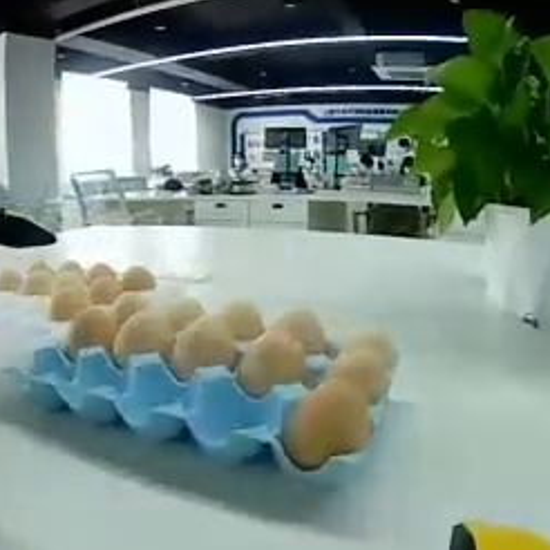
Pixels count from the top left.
How wide is the brown egg @ <329, 423> from the gripper's point of view? Use cm. Reply in plain English.
Answer: To fit around the brown egg @ <329, 423>, the fingers should spread 4.3 cm.
What's the distance to the brown egg @ <329, 423> from the camera position? Use cm. Reply in plain English.
Answer: From where the picture was taken, the brown egg @ <329, 423> is about 20.6 cm away.
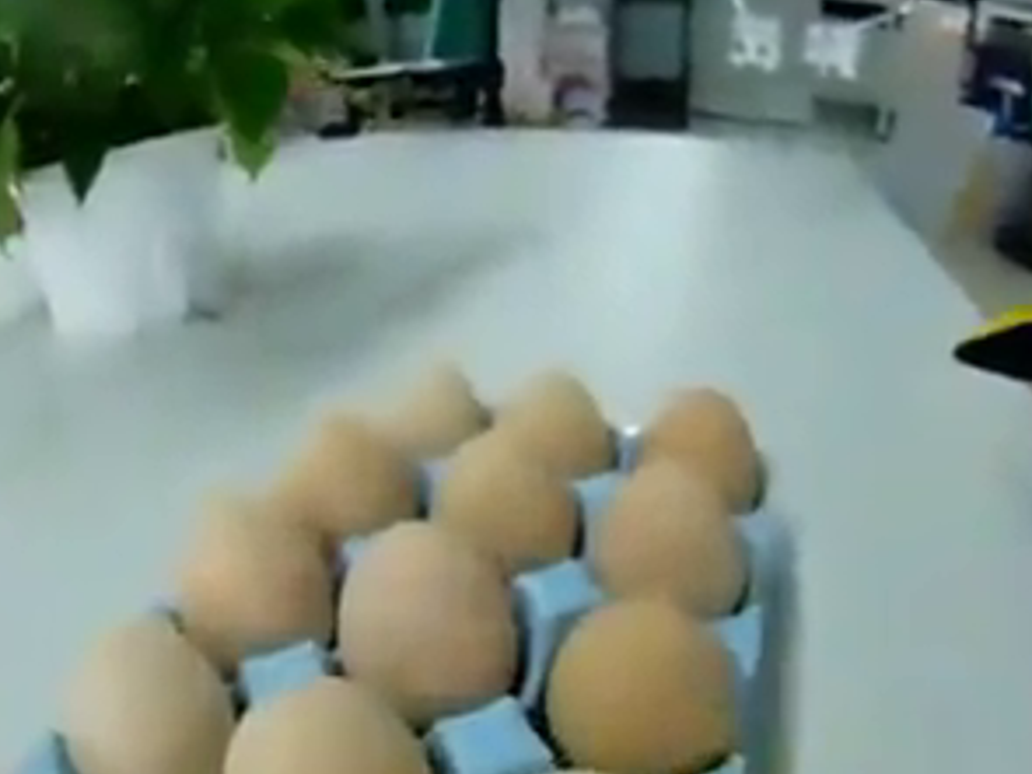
How wide is the pale brown egg @ <425, 611> from the gripper's point of view? Use cm. Reply in plain English.
Answer: To fit around the pale brown egg @ <425, 611>, the fingers should spread 3.9 cm.
What's the distance to the potted plant @ <124, 33> from the camera position? Use cm. Reply in plain English.
Answer: From where the picture was taken, the potted plant @ <124, 33> is about 29.6 cm away.
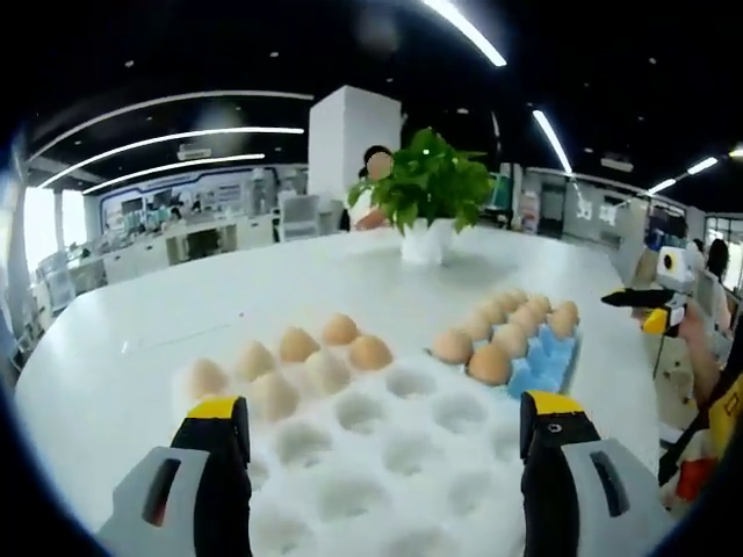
What's the distance to the brown egg @ <369, 354> from the camera position? Use cm. Reply in plain English.
Answer: From where the picture was taken, the brown egg @ <369, 354> is about 22.0 cm away.
